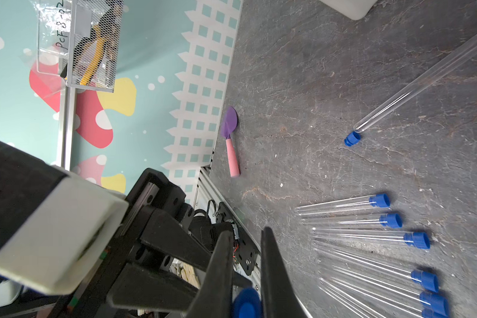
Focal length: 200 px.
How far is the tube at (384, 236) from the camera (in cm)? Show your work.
True size ≈ 15.8 cm
Edge pixels: (311, 230), (429, 241)
Size in pixels = √((429 - 311)² + (241 - 230)²) = 119 px
Depth = focal length × true size / size in pixels = 200 × 15.8 / 119 = 26.6 cm
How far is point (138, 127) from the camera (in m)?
0.643
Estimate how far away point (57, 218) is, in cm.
6.8
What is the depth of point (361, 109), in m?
0.295
